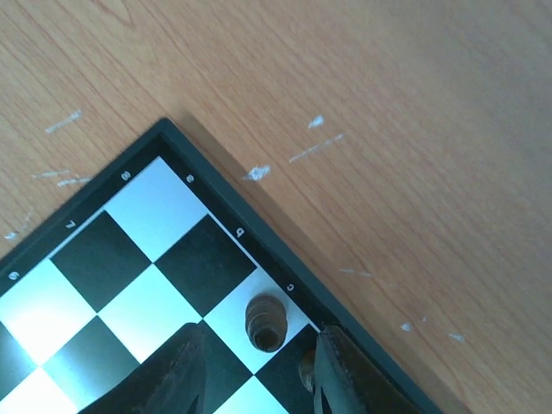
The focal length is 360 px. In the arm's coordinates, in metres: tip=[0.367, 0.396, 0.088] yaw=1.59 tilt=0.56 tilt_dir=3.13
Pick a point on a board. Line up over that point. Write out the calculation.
Board: at (157, 248)
Going straight down, the gripper lands at: (263, 332)
Gap right in the picture: about -0.045 m
Gap up in the picture: about 0.027 m
Picture right, in the arm's axes = (cos(yaw), sin(yaw)) = (cos(1.59), sin(1.59)) = (-0.019, 1.000)
Picture up, in the arm's axes = (-sin(yaw), cos(yaw)) = (-1.000, -0.019)
Move = gap right * picture right + gap up * picture up = -0.045 * (-0.019, 1.000) + 0.027 * (-1.000, -0.019) = (-0.026, -0.046) m
New position = tip + move = (0.367, 0.396) + (-0.026, -0.046) = (0.341, 0.350) m
Distance to move = sqrt((-0.026)^2 + (-0.046)^2) = 0.053 m
Lined up to begin with (within 0.02 m)? 0.053 >= 0.02, so no
